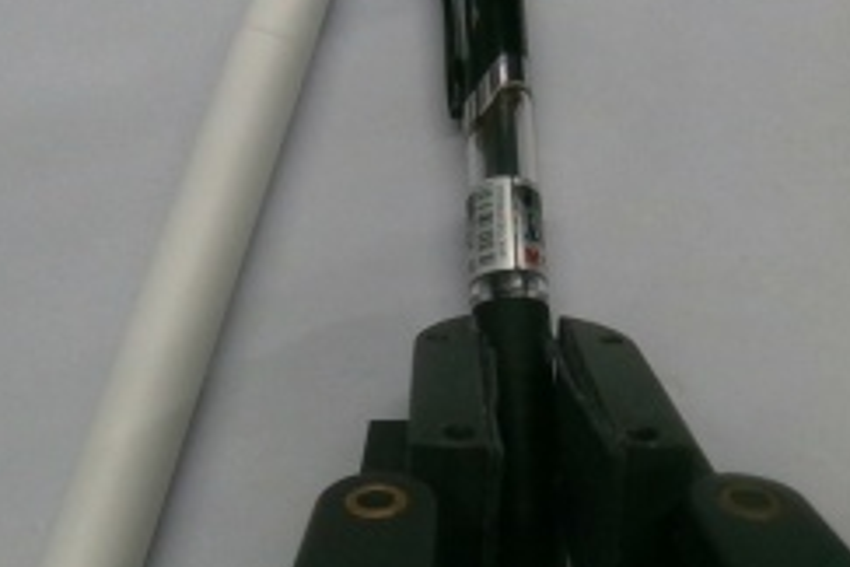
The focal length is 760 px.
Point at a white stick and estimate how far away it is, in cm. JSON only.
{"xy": [127, 460], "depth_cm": 10.3}
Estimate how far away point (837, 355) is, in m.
0.116
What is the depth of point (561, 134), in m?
0.130
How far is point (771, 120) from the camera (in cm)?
13.1
